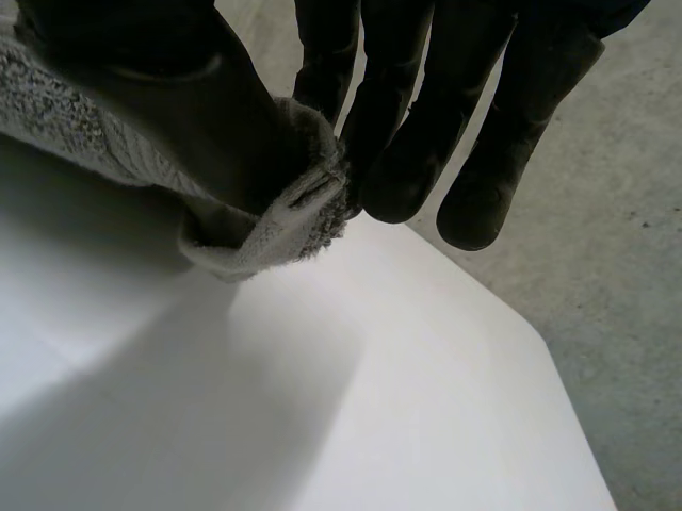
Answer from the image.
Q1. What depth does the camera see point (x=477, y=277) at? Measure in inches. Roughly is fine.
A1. 26 in

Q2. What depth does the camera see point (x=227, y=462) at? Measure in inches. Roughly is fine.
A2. 6 in

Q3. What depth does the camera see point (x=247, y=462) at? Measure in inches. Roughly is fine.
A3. 7 in

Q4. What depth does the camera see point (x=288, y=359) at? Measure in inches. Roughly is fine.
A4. 9 in

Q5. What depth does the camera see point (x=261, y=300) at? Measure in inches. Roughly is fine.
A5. 10 in

